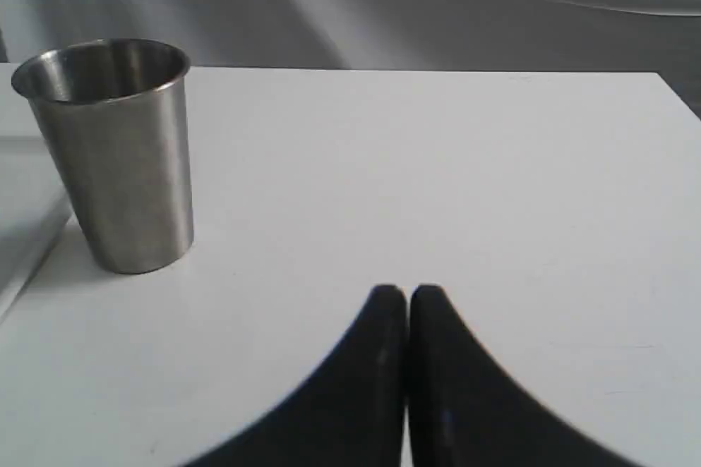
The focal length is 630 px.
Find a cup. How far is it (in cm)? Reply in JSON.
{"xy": [101, 87], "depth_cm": 39.0}
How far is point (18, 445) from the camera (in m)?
0.29
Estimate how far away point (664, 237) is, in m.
0.47
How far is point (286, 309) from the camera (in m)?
0.37
